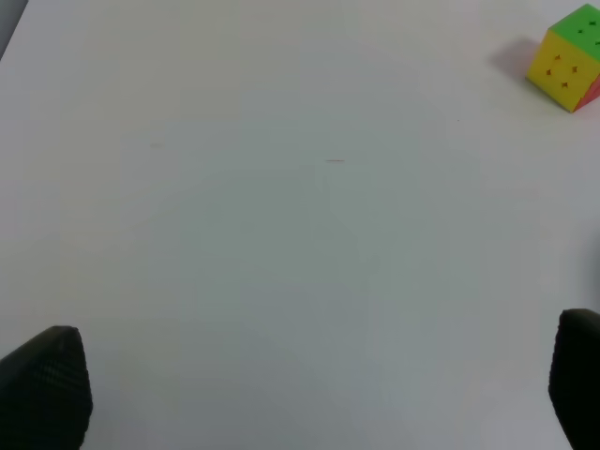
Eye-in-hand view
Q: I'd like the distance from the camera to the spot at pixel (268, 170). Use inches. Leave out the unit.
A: 17.9
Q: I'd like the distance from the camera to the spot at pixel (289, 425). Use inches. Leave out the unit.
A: 13.8
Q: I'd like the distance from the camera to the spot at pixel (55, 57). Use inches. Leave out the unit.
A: 20.2
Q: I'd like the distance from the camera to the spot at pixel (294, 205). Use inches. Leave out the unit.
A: 17.2
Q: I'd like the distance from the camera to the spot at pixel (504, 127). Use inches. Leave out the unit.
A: 19.2
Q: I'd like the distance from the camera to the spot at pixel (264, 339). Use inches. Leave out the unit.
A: 14.9
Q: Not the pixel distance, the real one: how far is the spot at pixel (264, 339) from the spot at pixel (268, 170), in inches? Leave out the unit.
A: 5.6
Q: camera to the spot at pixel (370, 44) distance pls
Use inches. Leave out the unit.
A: 21.2
